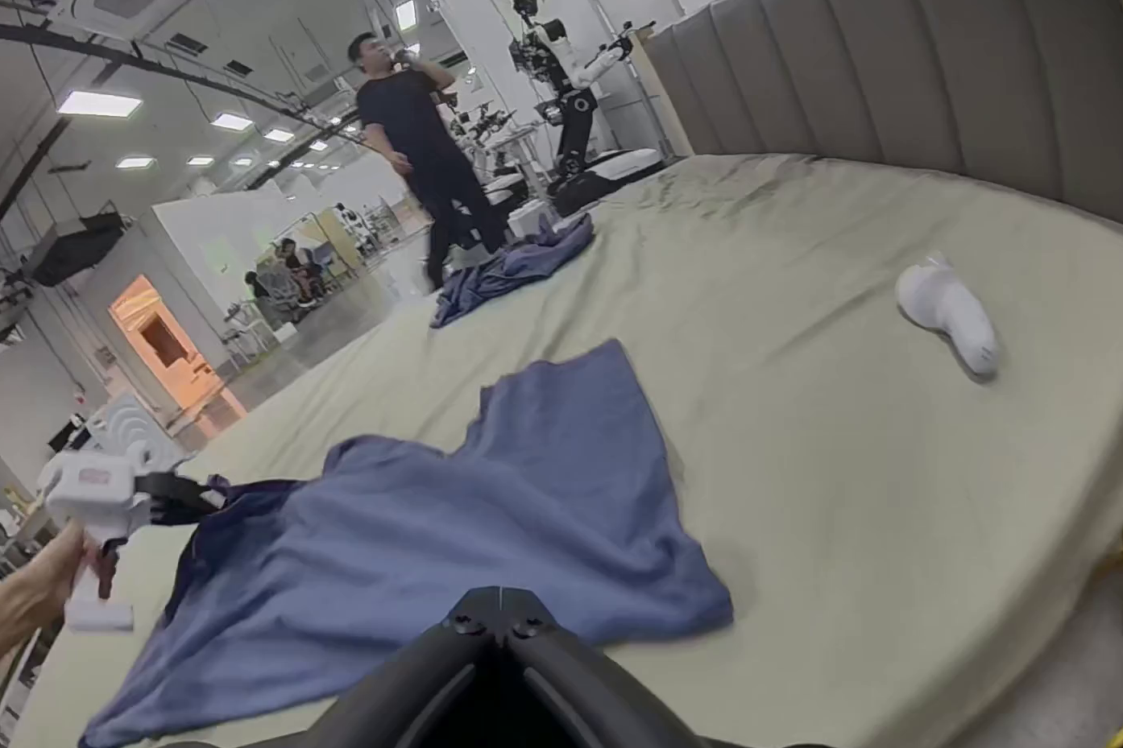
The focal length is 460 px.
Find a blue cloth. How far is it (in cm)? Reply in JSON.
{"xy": [529, 260], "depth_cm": 79.2}
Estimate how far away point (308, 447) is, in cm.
69.0
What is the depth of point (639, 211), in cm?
83.4
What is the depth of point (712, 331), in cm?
40.1
